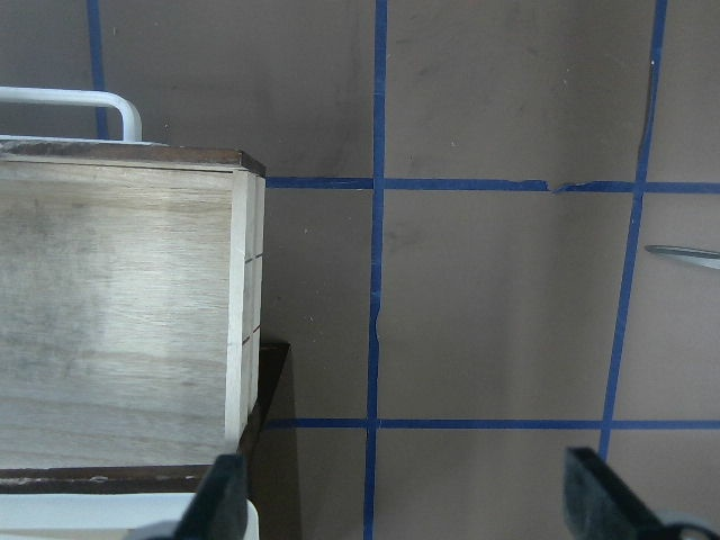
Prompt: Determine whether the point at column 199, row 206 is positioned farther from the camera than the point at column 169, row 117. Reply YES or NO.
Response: NO

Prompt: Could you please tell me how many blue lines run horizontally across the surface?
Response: Two blue lines

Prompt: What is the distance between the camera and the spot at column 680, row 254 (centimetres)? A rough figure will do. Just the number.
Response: 49

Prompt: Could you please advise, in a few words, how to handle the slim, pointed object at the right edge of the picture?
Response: Carefully, keeping clear of the tip

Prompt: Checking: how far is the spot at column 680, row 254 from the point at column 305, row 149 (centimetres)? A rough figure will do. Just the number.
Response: 36

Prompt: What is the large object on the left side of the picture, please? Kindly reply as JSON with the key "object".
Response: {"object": "wooden box-like item with dark brown edges"}

